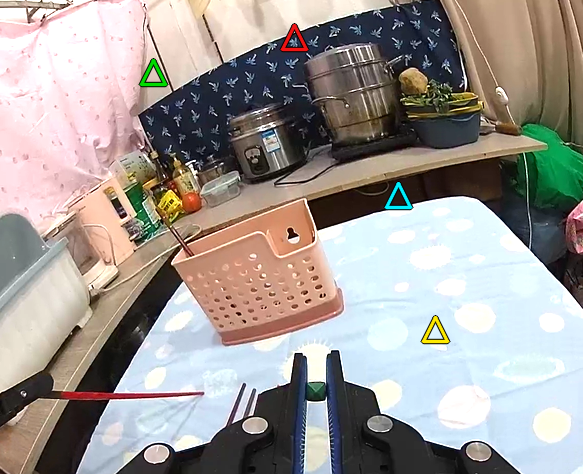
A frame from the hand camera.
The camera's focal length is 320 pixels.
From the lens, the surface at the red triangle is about 113.4 cm away.
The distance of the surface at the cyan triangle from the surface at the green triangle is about 132.0 cm.
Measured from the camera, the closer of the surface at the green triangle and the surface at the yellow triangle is the surface at the yellow triangle.
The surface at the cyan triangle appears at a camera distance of 89.8 cm.
